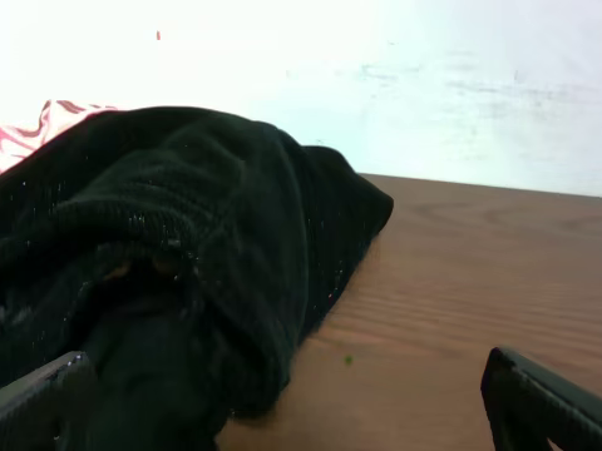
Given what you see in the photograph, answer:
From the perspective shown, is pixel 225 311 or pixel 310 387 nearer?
pixel 225 311

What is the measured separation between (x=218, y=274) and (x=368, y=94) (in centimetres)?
43.8

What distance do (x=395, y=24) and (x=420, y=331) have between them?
1.268 ft

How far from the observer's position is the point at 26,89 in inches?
21.93

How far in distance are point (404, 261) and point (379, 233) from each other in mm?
54

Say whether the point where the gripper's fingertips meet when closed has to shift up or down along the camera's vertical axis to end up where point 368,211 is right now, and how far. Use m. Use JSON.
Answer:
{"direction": "up", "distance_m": 0.050}

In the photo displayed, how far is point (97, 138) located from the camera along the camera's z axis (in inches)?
11.32

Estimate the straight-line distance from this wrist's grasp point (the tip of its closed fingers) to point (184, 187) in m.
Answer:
0.15

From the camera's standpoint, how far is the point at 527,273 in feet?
1.45

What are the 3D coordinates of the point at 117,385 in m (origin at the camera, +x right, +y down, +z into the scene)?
(-0.101, 0.087, 0.217)

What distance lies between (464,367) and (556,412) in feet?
0.91

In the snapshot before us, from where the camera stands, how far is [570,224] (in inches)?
21.74

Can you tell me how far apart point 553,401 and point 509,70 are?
0.58 m

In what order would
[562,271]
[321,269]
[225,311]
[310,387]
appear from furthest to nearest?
[562,271] > [321,269] > [310,387] > [225,311]

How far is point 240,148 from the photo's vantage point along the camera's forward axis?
0.29 meters

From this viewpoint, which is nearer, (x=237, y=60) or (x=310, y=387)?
(x=310, y=387)

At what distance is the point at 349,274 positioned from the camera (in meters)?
0.39

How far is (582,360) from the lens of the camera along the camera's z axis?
343 mm

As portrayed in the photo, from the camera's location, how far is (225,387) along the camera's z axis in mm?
238

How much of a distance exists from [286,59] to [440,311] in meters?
0.37

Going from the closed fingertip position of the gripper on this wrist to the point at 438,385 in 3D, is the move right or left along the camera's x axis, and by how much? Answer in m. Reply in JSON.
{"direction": "right", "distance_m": 0.106}

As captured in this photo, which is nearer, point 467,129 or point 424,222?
point 424,222

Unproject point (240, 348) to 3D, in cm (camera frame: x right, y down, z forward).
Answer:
(-3.5, 7.1, 23.3)

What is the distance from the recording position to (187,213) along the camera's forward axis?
0.20 meters

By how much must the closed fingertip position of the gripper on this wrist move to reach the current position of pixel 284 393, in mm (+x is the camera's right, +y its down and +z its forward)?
(-7, 83, 186)

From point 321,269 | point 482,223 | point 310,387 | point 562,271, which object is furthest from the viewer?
point 482,223

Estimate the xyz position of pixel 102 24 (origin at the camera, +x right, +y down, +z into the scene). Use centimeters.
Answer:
(-26.0, -26.3, 51.6)
